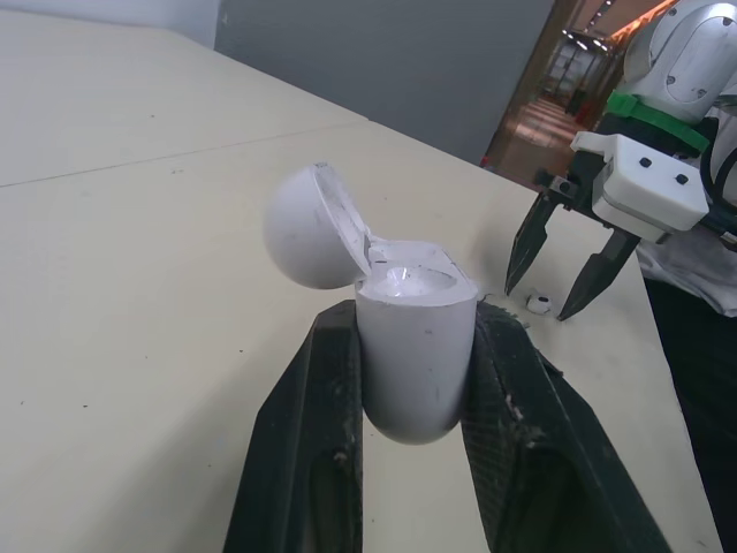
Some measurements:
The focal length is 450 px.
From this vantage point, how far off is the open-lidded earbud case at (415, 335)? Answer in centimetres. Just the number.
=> 7.1
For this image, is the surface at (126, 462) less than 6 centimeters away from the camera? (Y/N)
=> N
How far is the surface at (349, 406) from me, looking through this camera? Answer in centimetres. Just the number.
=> 6.2
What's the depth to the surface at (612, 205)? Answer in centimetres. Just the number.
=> 21.7
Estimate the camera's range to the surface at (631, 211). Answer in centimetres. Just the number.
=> 21.1
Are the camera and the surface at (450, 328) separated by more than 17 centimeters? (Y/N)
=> N
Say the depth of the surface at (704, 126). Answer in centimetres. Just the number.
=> 24.4
